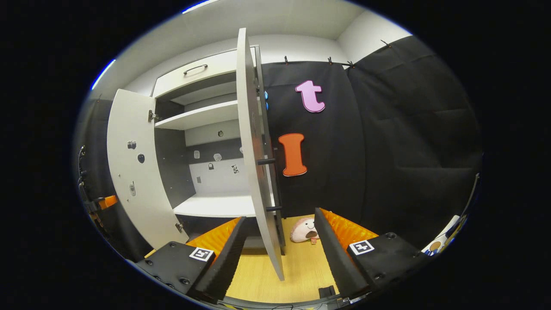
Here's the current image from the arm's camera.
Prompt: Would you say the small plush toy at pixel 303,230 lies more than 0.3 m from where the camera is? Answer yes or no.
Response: Yes.

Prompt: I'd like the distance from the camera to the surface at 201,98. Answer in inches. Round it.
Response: 23 in.

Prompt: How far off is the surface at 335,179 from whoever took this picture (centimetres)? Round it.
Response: 100 cm.

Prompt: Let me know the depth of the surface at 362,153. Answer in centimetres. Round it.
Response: 96 cm.

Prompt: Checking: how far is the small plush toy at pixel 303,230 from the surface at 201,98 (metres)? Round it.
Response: 0.98 m.

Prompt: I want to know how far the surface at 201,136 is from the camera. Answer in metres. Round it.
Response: 0.67 m.

